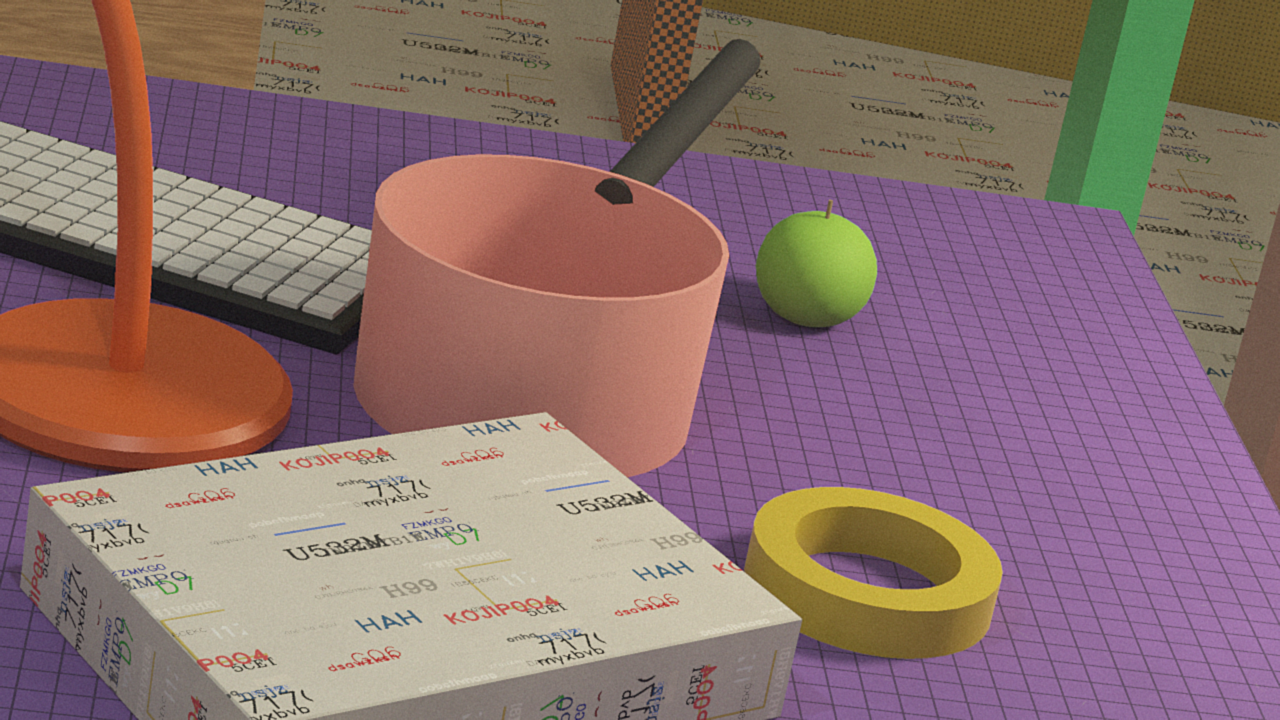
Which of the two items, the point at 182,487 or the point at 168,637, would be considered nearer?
the point at 168,637

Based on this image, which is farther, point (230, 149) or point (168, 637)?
point (230, 149)

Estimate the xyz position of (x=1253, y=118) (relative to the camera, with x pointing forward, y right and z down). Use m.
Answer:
(4.604, 0.883, -0.348)

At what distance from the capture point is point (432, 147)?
6.057 feet

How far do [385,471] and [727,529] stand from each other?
18.9 cm

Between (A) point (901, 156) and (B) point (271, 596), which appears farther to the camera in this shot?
(A) point (901, 156)

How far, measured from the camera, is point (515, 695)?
122.8cm

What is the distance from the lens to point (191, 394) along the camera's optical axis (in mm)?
1461

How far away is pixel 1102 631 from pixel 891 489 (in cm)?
14.3

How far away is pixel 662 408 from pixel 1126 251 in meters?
0.486

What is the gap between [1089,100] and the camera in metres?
2.752

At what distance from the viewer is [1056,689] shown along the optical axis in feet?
4.554

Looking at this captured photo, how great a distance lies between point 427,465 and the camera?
137.1cm

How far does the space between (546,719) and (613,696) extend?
3.2 cm

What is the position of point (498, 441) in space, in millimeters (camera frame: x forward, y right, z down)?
(1404, -62, 36)

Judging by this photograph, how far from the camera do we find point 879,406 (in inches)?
64.01

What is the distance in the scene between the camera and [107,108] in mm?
1813
